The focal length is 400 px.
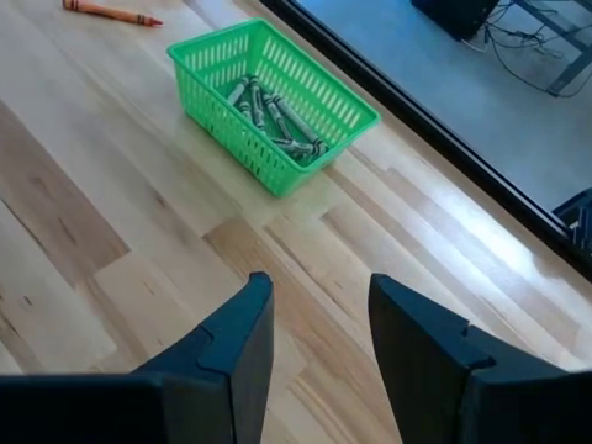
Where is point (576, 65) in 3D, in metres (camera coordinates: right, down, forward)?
(1.804, -1.005, 2.581)

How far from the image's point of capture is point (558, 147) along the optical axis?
7.493 ft

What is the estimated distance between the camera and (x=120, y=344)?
0.238m

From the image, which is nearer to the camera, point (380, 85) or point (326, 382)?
point (326, 382)

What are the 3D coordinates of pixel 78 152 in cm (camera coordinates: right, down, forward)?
(-16.6, -5.3, 30.0)

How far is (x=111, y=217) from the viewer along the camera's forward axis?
0.281 meters

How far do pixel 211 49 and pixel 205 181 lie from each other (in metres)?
0.117

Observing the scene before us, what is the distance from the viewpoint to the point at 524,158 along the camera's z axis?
6.931ft

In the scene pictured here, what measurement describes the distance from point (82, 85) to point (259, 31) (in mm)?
165

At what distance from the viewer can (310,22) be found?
471mm

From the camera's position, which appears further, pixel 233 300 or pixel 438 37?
pixel 438 37

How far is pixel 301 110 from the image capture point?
387 mm

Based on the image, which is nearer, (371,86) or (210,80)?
(210,80)

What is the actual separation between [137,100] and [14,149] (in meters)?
0.105

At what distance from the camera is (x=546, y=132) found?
2.339 metres

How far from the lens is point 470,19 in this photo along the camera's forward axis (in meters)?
2.529

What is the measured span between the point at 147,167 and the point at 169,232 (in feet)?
0.203
